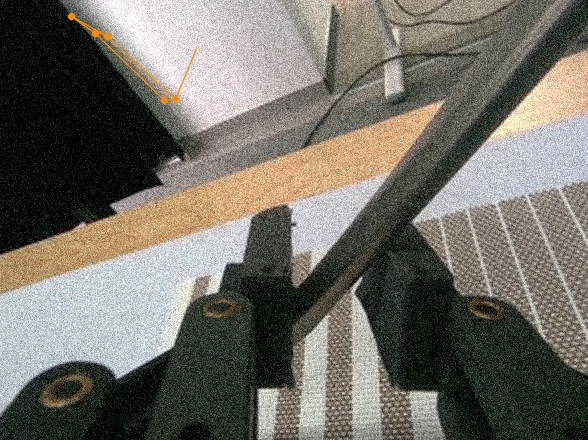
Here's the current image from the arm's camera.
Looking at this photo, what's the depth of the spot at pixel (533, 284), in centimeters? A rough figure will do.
16 cm

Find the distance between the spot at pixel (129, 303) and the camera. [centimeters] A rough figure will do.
28 cm

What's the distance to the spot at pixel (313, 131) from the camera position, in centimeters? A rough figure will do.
158 cm

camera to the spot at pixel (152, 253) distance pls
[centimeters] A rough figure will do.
31 cm

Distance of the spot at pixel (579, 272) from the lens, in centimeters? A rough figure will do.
15 cm

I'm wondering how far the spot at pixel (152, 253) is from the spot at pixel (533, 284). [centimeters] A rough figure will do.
24 cm

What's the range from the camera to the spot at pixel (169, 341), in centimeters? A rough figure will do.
23 cm

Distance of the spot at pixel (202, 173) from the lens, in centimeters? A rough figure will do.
182 cm

